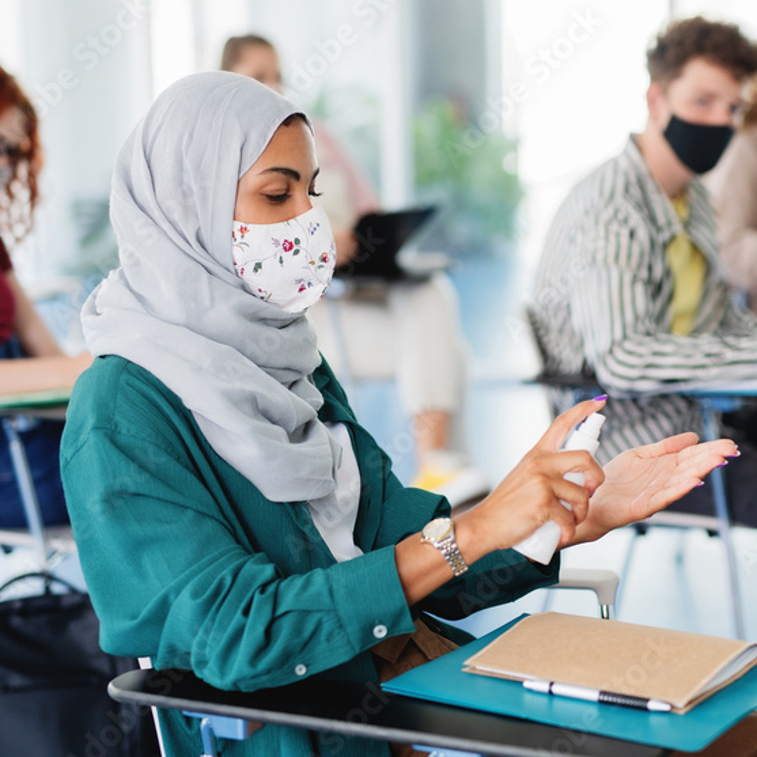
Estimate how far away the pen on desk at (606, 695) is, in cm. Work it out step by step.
Endpoints: (523, 683), (672, 708)
Real span ≈ 13.7 cm
Span in pixels = √((672 - 523)² + (708 - 683)²) = 151 px
Focal length ≈ 1250 px
Distance = focal length × real span / span in pixels = 1250 × 13.7 / 151 = 113.4 cm
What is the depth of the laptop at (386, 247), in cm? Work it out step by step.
Endpoints: (335, 274), (438, 206)
Real span ≈ 36.9 cm
Span in pixels = √((438 - 335)² + (274 - 206)²) = 123 px
Distance = focal length × real span / span in pixels = 1250 × 36.9 / 123 = 375.0 cm
